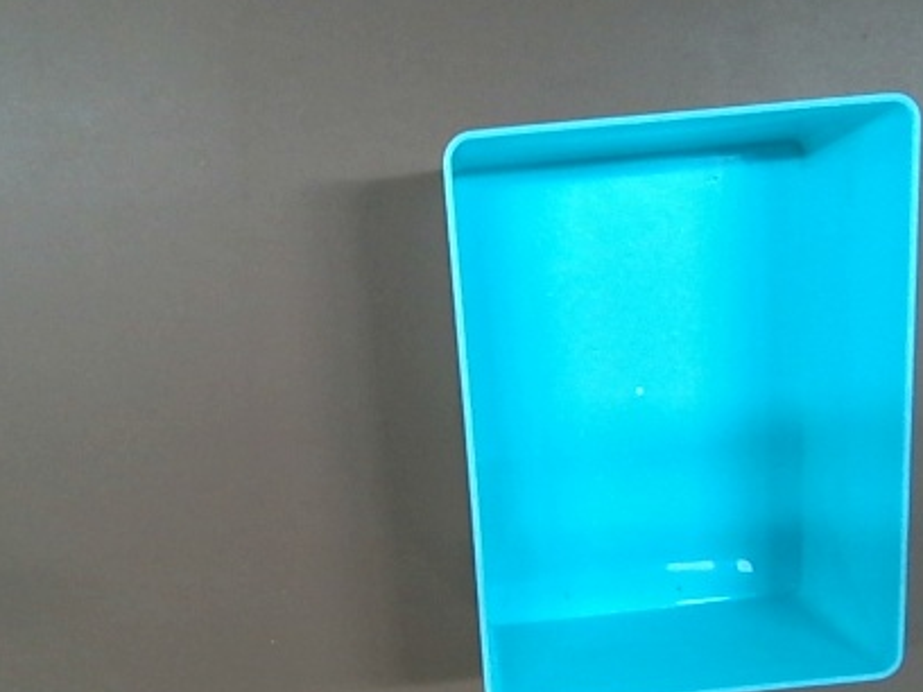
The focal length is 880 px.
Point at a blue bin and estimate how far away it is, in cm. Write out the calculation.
Position in the image: (688, 286)
Edges: (466, 424), (910, 389)
Size in pixels = √((910 - 466)² + (424 - 389)²) = 445 px
Real size ≈ 25.7 cm
Depth = focal length · real size / size in pixels = 880 · 25.7 / 445 = 50.8 cm
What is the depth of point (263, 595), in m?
0.582
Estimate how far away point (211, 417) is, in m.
0.556
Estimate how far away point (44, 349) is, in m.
0.544
